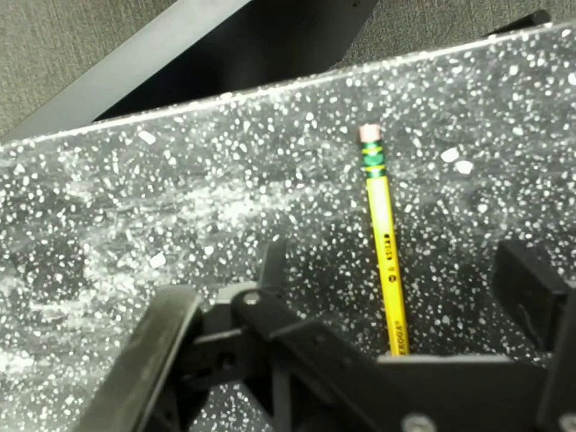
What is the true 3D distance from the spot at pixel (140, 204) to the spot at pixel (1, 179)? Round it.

0.05 metres

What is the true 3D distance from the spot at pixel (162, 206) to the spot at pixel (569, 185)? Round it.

0.16 metres

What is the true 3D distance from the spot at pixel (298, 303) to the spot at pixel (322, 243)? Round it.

0.06 metres

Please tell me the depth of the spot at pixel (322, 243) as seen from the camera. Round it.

0.17 metres

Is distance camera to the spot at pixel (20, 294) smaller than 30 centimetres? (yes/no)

yes

